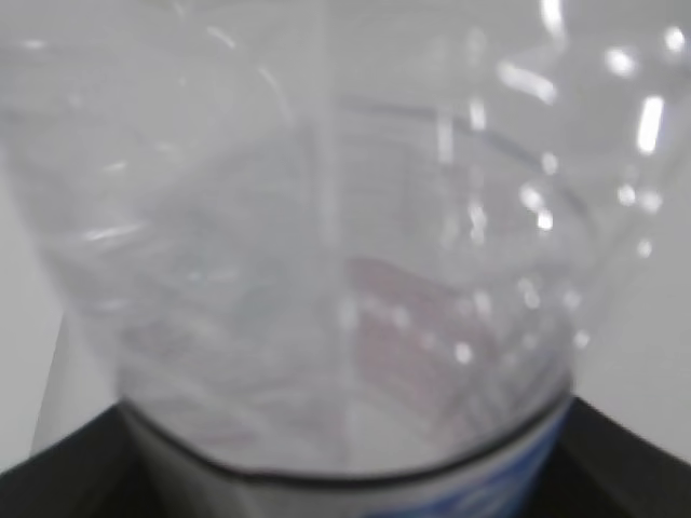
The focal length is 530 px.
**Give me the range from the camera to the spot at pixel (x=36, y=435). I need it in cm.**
45.5 centimetres

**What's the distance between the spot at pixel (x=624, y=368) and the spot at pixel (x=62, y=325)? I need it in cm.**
47.7 centimetres

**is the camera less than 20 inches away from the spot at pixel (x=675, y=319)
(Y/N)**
Y

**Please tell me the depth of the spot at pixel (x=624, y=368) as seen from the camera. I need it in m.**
0.301 metres

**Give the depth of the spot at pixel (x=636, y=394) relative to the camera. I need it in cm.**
29.4 centimetres

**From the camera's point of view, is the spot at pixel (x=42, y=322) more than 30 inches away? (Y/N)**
N

